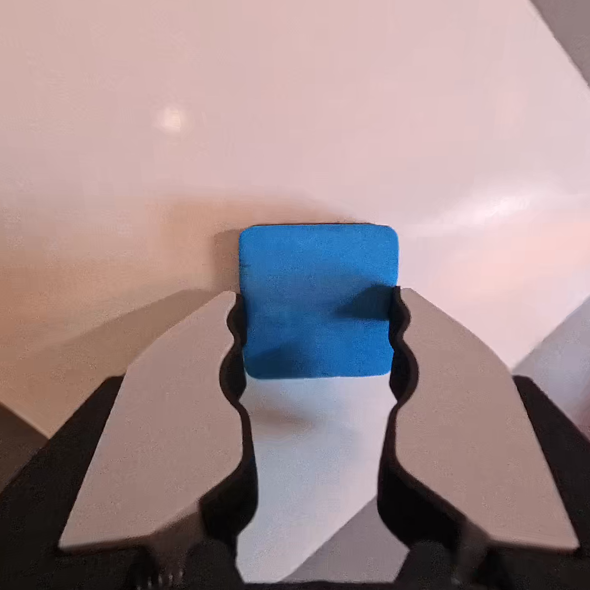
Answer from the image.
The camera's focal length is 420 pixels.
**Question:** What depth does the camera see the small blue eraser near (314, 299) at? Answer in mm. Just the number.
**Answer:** 134

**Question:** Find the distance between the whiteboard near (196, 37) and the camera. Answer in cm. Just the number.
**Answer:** 14.5

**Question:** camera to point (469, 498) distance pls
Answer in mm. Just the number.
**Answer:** 63

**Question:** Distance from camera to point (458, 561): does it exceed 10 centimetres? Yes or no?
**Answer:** No

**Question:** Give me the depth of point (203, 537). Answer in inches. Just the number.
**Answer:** 2.6

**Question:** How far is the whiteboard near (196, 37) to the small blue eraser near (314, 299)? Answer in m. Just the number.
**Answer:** 0.093

